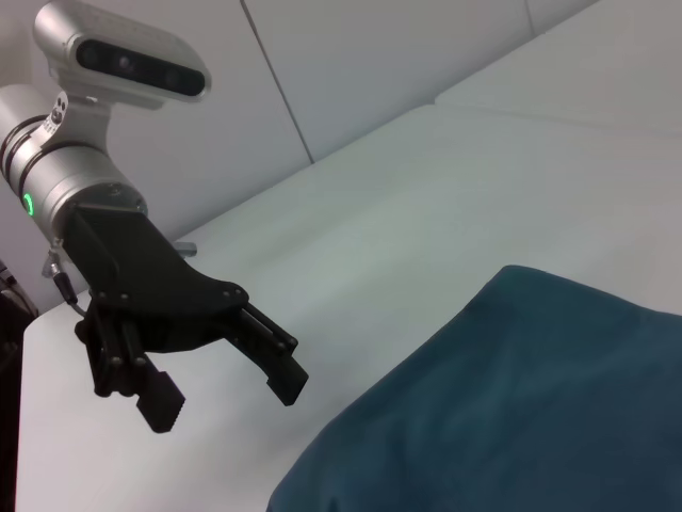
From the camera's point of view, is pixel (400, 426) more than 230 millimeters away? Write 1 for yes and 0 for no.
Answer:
1
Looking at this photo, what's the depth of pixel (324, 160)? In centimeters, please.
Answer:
Close to 86.6 centimeters.
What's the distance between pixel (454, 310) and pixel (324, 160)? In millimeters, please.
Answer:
roughly 461 millimeters
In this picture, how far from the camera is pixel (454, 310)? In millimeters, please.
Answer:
450 millimeters from the camera.
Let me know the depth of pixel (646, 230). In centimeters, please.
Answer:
That's 44.1 centimeters.
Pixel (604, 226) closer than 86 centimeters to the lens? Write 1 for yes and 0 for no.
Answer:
1
